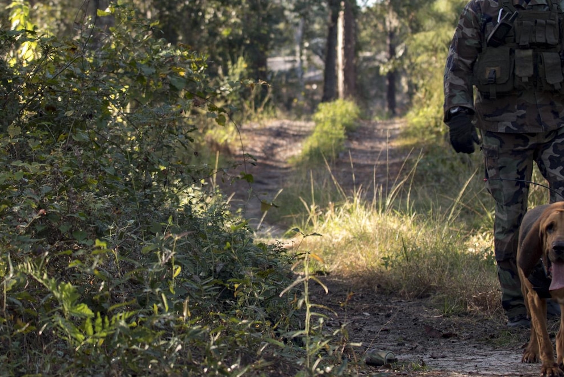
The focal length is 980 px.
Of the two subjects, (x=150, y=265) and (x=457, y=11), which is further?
(x=457, y=11)

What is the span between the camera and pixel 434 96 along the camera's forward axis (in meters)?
17.1

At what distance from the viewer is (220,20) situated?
710 inches

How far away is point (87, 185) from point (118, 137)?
0.62m

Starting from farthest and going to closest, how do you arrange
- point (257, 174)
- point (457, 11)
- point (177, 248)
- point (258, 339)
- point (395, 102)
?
1. point (395, 102)
2. point (457, 11)
3. point (257, 174)
4. point (177, 248)
5. point (258, 339)

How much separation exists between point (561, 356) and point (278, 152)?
1158cm

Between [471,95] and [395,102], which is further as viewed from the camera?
[395,102]

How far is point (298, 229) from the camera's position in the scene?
553 cm

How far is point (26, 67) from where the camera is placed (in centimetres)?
527

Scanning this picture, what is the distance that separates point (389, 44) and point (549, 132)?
43.7 meters

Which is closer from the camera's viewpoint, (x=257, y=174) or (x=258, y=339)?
(x=258, y=339)

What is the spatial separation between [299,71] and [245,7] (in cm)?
4021

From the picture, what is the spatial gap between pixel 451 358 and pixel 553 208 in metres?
0.99

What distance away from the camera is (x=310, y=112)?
36312 millimetres

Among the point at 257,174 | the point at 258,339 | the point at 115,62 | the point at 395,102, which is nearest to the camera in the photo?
the point at 258,339

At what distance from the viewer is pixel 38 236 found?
4.40 metres

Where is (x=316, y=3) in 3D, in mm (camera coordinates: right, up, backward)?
(816, 4418, -23177)

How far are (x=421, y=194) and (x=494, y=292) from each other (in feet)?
11.7

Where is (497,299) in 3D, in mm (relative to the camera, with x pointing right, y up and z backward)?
(1356, -694, -6167)

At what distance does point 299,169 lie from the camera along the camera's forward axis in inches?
513

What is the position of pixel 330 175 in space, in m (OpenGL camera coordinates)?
(0.52, 0.14, -10.44)

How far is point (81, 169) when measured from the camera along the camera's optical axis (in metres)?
4.70

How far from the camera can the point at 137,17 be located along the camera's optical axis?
6.43 meters
